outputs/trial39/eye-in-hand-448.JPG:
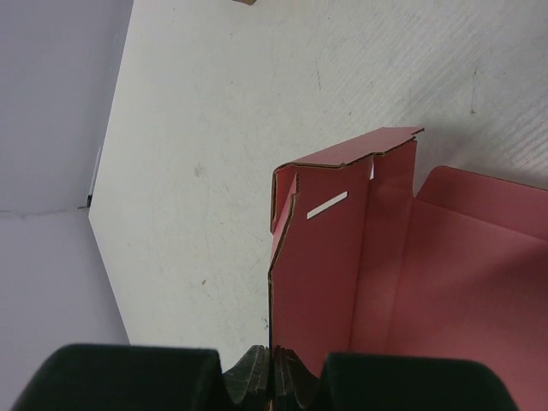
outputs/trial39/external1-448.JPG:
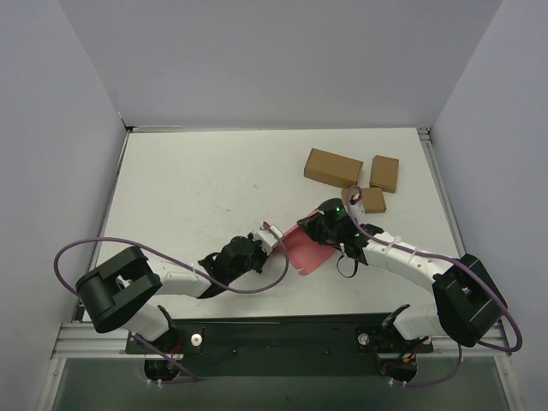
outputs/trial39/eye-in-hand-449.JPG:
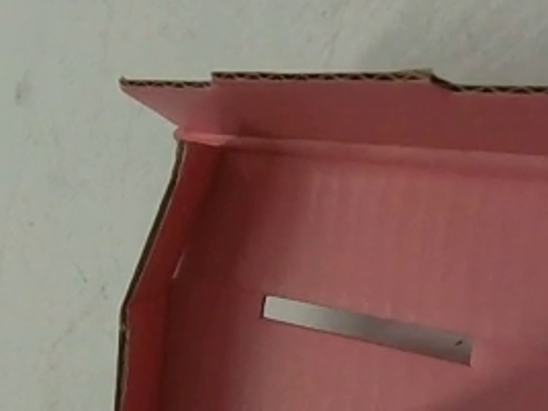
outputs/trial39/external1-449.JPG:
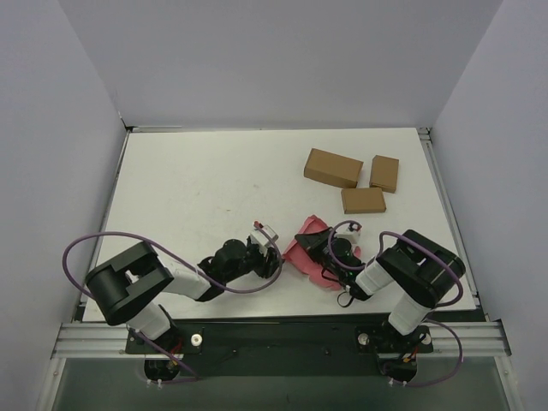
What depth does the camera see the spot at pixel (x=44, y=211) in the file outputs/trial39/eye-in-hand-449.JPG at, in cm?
29.6 centimeters or so.
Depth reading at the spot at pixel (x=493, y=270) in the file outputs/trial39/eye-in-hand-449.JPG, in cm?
12.3 centimeters or so.
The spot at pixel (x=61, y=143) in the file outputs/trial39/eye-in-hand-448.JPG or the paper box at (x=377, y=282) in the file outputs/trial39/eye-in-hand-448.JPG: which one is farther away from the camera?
the spot at pixel (x=61, y=143) in the file outputs/trial39/eye-in-hand-448.JPG
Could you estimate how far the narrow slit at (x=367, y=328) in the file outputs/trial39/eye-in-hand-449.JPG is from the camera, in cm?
I'd say 13.9 centimeters.
